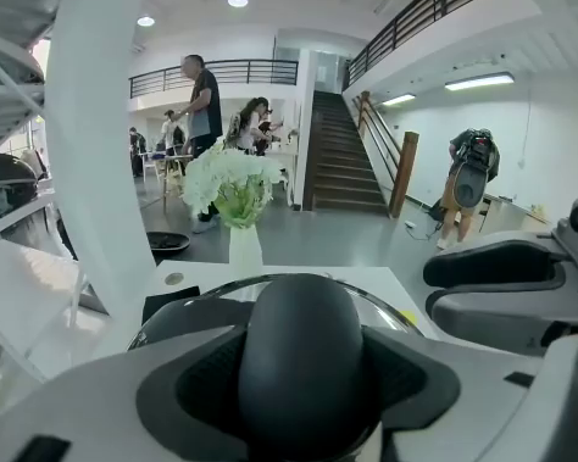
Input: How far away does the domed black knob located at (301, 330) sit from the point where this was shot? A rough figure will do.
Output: 90 mm.
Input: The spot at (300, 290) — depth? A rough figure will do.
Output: 105 mm.
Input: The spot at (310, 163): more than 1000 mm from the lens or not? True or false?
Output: True.
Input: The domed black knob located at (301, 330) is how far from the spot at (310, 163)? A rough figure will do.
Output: 2384 mm.
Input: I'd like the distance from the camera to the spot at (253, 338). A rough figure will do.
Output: 91 mm.
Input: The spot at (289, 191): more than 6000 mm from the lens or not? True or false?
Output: False.
